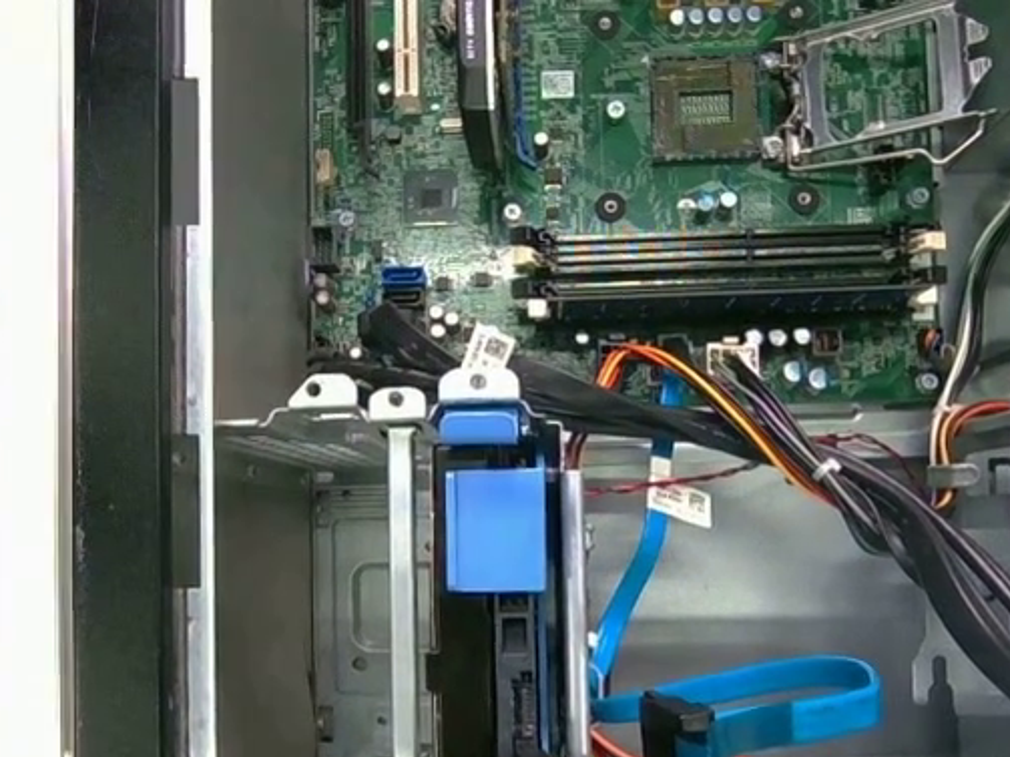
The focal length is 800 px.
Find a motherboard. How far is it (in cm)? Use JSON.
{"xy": [559, 171], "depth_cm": 31.8}
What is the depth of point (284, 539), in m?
0.29
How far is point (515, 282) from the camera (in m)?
0.31
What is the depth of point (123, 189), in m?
0.16
